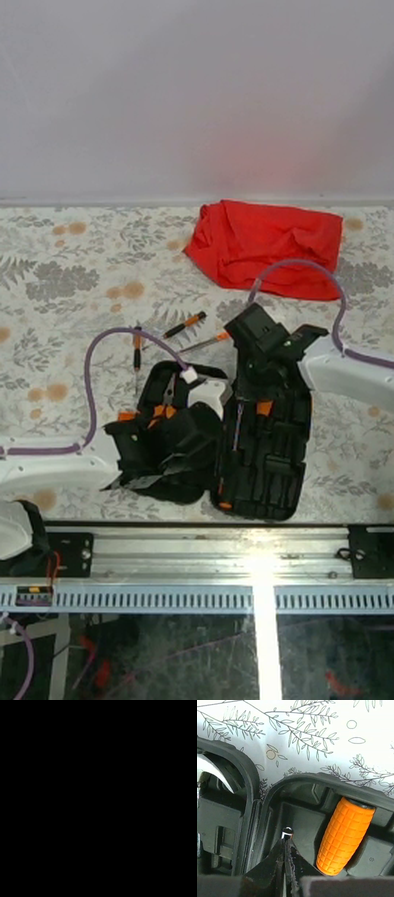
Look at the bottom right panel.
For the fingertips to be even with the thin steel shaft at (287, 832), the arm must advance 0.2 inches.
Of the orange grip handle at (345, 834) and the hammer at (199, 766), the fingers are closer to the orange grip handle.
